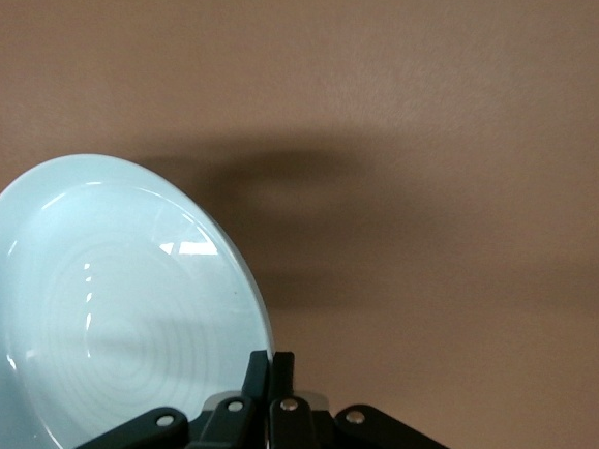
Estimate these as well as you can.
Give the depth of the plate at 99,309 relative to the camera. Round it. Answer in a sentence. By my estimate, the plate at 99,309 is 19 cm from the camera.
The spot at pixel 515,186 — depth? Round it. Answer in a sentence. The distance from the camera to the spot at pixel 515,186 is 25 cm.
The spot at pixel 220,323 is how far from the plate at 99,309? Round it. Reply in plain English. Straight-line distance, the plate at 99,309 to the spot at pixel 220,323: 6 cm.
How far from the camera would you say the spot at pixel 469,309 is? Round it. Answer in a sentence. The distance from the camera to the spot at pixel 469,309 is 27 cm.
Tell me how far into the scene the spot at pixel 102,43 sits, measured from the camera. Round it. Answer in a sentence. The image puts the spot at pixel 102,43 at a depth of 25 cm.
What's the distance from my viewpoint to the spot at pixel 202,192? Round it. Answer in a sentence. The distance between the lens and the spot at pixel 202,192 is 27 cm.
